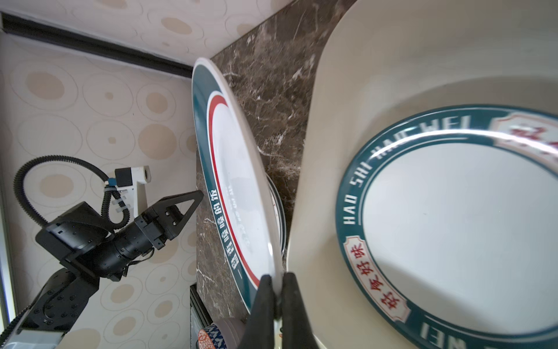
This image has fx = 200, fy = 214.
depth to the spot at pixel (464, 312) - 15.1 cm
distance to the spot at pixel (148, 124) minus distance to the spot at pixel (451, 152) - 44.1 cm
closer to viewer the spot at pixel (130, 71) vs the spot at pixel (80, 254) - the spot at pixel (80, 254)
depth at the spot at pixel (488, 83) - 13.8 cm
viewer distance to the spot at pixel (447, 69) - 15.4 cm
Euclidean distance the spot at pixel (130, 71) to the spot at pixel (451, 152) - 72.6 cm
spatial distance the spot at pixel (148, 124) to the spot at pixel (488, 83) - 71.7 cm
